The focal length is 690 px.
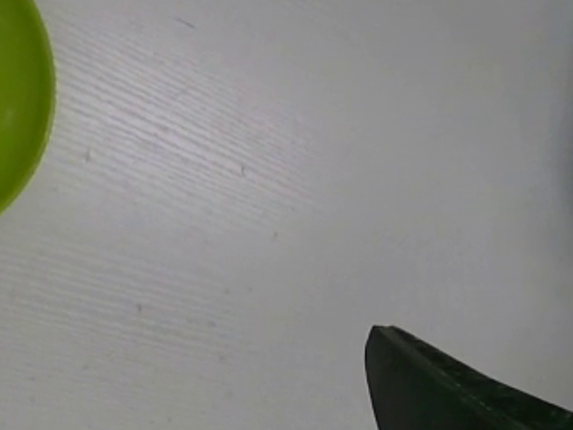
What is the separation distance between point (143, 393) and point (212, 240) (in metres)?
0.09

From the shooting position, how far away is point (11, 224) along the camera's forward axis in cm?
30.3

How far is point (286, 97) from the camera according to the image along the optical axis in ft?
1.27

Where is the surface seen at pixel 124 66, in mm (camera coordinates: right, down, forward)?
(-79, -73, 334)

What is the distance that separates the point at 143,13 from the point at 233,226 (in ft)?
0.38

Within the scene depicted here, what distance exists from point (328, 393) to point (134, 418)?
0.12 m

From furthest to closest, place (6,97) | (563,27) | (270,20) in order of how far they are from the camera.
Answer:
(563,27) > (270,20) > (6,97)

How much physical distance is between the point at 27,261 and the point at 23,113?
6.7 centimetres

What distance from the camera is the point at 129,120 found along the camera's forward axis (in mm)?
336

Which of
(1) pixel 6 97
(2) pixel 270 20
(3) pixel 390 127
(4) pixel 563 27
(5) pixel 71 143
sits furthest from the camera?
(4) pixel 563 27

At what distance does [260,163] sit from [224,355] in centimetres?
10.6

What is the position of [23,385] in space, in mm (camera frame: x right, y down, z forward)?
(-123, 79, 305)

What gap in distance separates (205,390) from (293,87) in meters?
0.17

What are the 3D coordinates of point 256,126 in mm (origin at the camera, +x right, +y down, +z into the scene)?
(-17, -48, 377)

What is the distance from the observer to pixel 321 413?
40.5cm

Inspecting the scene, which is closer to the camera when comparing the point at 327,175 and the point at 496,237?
the point at 327,175

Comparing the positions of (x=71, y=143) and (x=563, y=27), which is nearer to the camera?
(x=71, y=143)

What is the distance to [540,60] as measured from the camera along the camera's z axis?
0.51 metres

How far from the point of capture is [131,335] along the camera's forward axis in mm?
337

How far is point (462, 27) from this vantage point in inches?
18.29

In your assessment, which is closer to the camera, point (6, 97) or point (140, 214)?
point (6, 97)

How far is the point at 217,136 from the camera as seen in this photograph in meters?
0.36

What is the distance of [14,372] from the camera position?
0.995 feet
